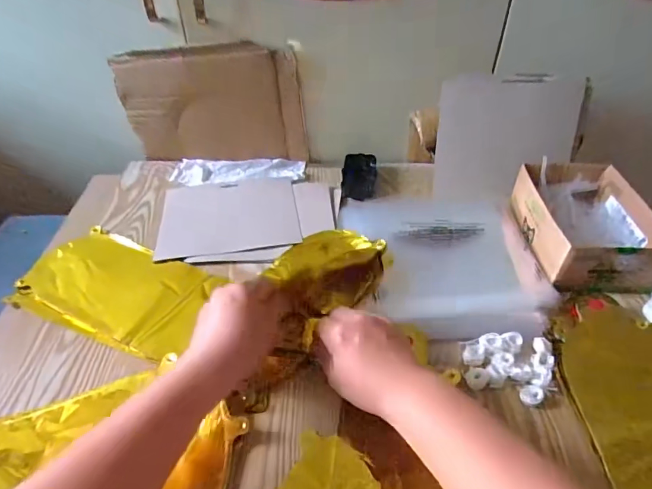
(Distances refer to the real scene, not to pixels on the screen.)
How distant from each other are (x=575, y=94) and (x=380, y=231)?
33.7 cm

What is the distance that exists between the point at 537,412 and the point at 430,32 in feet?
1.863

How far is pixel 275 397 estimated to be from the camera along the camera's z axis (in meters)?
0.405

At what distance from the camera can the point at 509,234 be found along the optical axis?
22.72 inches

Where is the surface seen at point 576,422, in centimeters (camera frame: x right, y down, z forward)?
(22.7, 16.1, 38.5)

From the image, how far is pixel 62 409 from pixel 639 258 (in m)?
0.605

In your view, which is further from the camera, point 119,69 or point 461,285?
point 119,69

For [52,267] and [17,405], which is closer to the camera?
[17,405]

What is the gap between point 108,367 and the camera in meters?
0.434

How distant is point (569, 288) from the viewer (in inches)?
19.12

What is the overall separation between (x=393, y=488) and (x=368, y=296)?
19.9cm

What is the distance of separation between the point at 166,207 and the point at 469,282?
44.1 centimetres

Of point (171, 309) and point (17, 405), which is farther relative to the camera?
point (171, 309)

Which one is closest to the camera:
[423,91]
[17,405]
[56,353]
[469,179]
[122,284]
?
[17,405]

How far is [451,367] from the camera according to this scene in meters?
0.431

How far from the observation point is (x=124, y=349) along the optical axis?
1.467ft

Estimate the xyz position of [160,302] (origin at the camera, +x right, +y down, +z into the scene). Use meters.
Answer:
(-0.194, 0.068, 0.499)

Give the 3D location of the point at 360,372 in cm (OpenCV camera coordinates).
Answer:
(2.8, 10.2, 33.9)

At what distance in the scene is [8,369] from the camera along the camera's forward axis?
0.431m

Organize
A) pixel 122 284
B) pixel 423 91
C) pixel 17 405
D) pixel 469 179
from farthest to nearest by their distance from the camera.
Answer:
pixel 423 91 → pixel 469 179 → pixel 122 284 → pixel 17 405

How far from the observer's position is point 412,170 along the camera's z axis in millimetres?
676

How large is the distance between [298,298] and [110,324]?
8.59 inches

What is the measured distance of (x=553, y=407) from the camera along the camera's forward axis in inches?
15.67
